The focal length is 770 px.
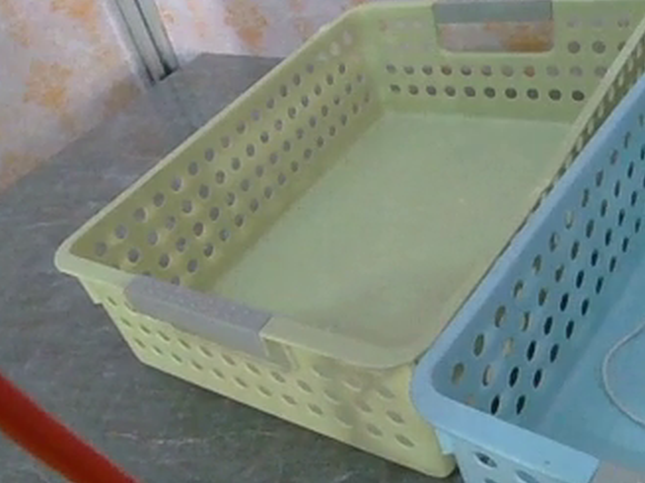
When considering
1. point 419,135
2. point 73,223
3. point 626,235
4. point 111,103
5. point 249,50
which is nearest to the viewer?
point 626,235

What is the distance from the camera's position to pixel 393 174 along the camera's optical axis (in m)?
0.50

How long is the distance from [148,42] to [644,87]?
1.920 feet

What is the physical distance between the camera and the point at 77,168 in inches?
25.77

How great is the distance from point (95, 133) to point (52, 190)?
3.52 inches

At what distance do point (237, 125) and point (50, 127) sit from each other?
38.7 cm

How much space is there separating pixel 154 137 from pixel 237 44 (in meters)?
0.15

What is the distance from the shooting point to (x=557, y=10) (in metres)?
0.45

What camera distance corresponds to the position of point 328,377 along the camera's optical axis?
301 millimetres

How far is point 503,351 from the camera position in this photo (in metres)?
0.29

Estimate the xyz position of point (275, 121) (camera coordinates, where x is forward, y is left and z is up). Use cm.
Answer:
(48.2, 3.0, 7.5)

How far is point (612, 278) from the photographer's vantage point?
35.0 centimetres

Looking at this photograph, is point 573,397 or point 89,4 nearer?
point 573,397

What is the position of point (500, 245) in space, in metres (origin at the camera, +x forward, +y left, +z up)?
(0.287, -0.066, -0.001)

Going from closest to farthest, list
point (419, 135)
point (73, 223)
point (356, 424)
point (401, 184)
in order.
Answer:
1. point (356, 424)
2. point (401, 184)
3. point (419, 135)
4. point (73, 223)

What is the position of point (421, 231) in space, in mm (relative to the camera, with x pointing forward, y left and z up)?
(445, -56, 6)

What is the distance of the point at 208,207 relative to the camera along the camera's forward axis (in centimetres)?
44.5

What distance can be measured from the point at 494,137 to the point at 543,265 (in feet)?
0.72

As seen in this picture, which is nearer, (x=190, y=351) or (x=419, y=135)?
(x=190, y=351)

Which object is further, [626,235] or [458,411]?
[626,235]

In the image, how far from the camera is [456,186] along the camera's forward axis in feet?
1.54

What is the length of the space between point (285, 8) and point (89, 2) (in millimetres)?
223

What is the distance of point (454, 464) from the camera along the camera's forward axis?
30.9cm
